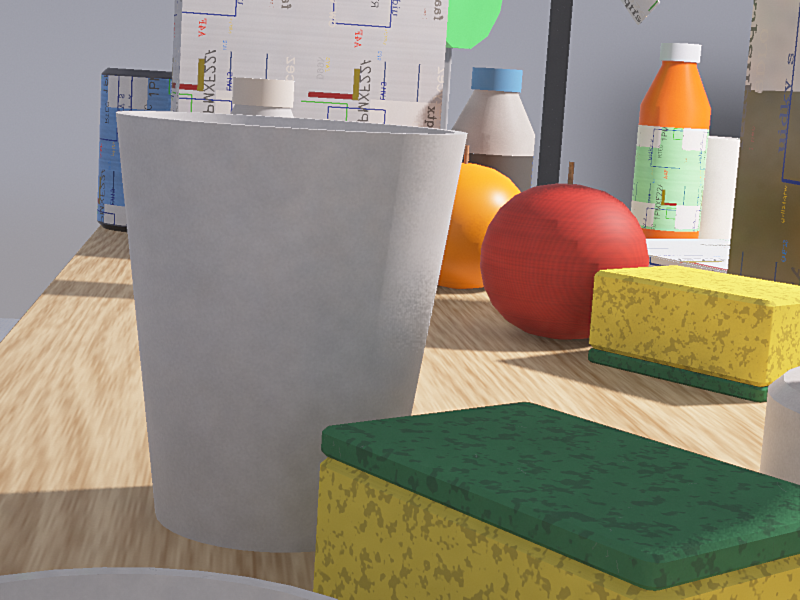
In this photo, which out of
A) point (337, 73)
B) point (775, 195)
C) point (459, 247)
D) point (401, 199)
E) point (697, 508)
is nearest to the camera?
point (697, 508)

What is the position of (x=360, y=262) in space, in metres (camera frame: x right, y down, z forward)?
(-0.009, -0.008, 0.316)

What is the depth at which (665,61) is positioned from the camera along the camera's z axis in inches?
41.60

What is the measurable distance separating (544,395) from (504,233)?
119 mm

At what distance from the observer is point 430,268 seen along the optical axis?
0.335m

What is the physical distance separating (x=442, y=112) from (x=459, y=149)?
29.07 inches

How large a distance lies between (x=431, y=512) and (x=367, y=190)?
0.081 m

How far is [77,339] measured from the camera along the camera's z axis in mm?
572

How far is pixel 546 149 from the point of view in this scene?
3.792 meters

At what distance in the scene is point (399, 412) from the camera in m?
0.340

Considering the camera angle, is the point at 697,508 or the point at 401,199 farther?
the point at 401,199

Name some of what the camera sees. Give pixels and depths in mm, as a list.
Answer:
- cup (275, 302): 313 mm
- bottle (672, 147): 1046 mm

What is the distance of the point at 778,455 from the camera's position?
383mm

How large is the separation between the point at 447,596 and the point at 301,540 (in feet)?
0.249

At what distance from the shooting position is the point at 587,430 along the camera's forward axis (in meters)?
0.304

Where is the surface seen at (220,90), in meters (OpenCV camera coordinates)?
(-0.103, -0.121, 0.808)

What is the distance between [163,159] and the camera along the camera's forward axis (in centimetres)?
31.4

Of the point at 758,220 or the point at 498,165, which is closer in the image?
the point at 758,220
